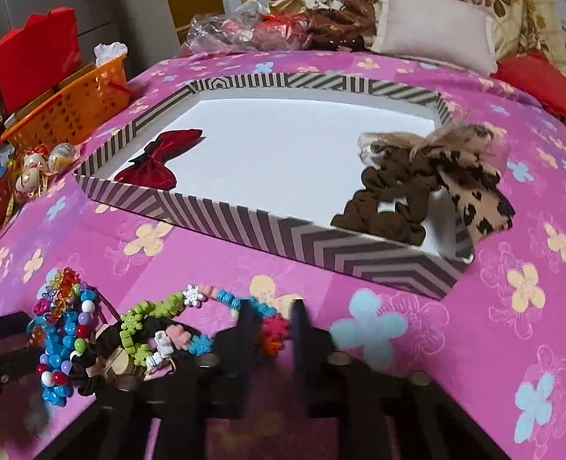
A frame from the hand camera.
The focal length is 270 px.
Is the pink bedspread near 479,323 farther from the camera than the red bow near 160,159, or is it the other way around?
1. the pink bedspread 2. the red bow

2. the red bow

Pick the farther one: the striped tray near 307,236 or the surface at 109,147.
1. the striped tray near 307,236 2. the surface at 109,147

2. the surface at 109,147

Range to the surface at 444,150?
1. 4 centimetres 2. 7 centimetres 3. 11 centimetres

3. 11 centimetres

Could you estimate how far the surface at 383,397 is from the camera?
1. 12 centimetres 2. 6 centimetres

2. 6 centimetres

